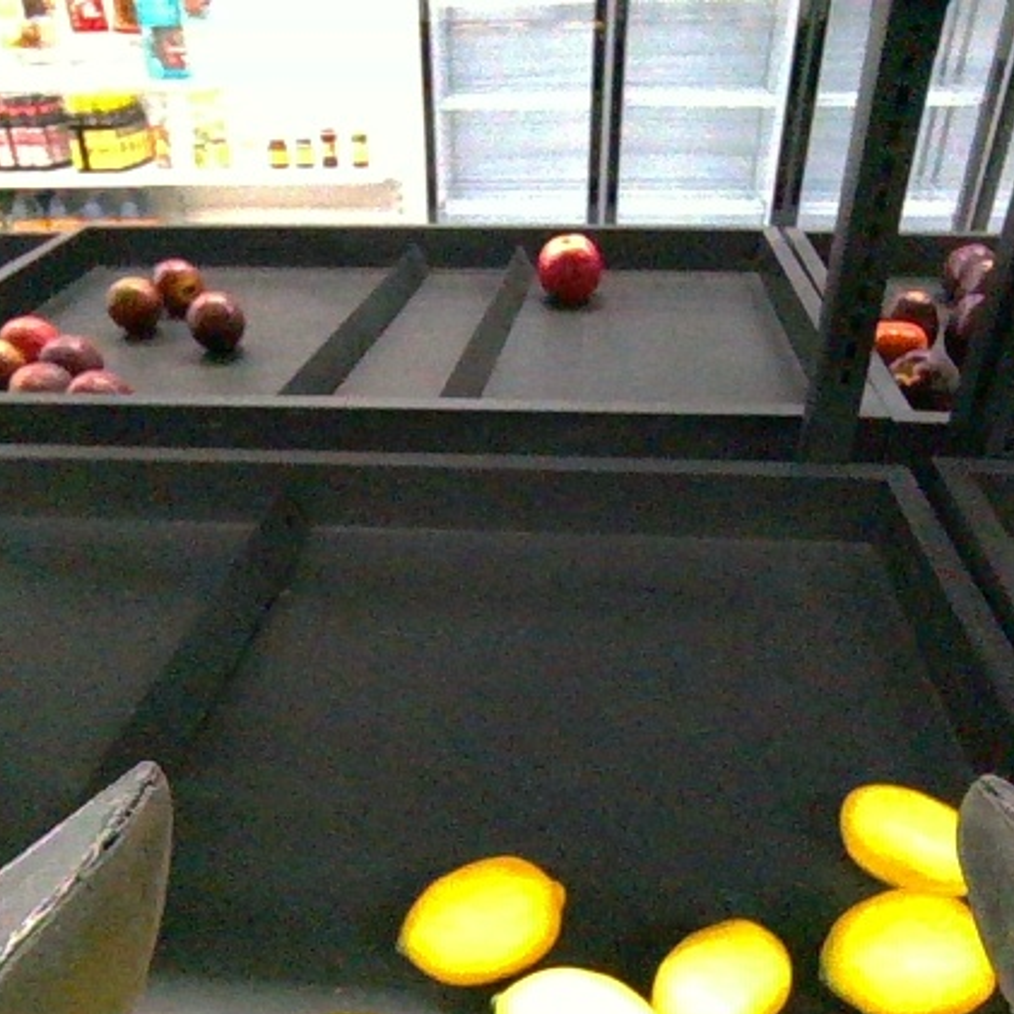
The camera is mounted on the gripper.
width across the red apple	0.10m.
